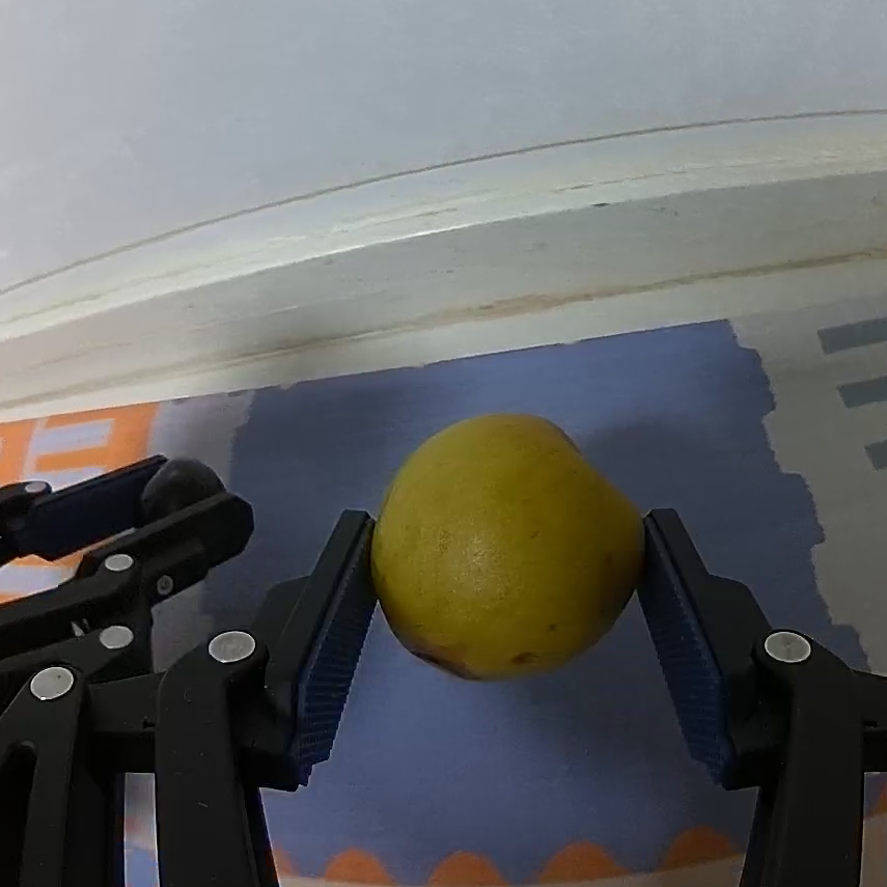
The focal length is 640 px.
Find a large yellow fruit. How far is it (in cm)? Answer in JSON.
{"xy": [506, 553], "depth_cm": 9.9}
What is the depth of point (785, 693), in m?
0.068
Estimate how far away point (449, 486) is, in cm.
10.6
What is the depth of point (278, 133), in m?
0.221
